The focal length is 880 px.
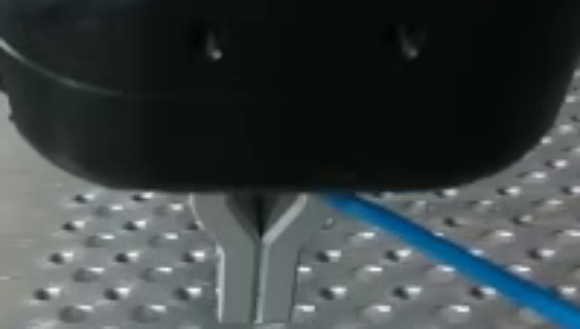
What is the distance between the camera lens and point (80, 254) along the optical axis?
26.1 centimetres

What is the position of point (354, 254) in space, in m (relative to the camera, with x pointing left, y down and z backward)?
(-0.019, 0.027, -0.262)

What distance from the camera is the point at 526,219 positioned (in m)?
0.28

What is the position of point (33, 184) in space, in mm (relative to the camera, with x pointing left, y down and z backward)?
(90, 7, -304)

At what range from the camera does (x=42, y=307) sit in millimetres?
235

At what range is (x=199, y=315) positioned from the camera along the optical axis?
0.760 ft

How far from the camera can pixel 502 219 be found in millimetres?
281

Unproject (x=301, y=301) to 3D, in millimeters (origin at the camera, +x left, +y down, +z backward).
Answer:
(-3, 37, -239)

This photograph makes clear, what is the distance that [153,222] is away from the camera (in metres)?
0.28

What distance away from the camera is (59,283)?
0.25 meters

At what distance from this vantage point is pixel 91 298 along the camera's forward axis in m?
0.24

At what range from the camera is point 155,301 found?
0.782 ft

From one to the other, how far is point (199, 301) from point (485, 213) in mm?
99
